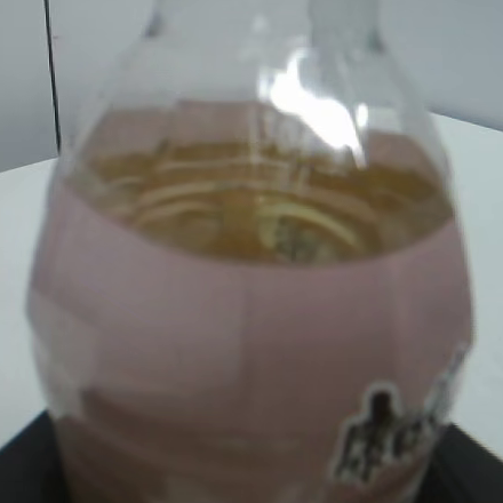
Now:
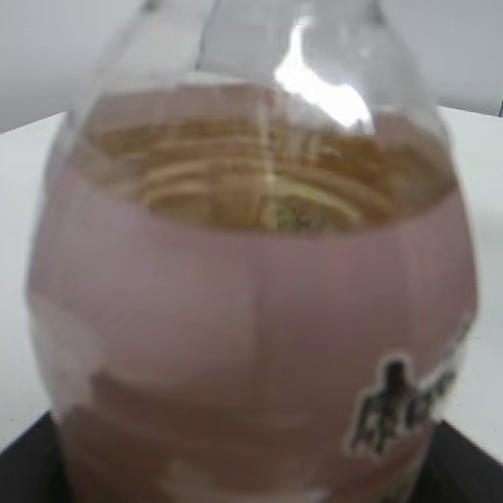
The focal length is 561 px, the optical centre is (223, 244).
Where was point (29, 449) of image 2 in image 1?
on the gripper
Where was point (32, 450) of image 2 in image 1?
on the gripper
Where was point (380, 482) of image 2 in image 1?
on the gripper
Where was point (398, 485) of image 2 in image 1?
on the gripper
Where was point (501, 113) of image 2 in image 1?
out of view
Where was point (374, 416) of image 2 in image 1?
on the gripper
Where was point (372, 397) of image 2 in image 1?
on the gripper
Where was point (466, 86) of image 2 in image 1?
out of view
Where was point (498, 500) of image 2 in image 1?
on the gripper
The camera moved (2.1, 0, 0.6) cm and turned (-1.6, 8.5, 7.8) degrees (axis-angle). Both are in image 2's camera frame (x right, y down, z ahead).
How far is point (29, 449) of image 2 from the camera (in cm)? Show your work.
Same point in image 1: it moves with the camera, so can't triangulate
Estimated depth ≈ 8.6 cm
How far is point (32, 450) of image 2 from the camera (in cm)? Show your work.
Same point in image 1: it moves with the camera, so can't triangulate
Estimated depth ≈ 8.6 cm
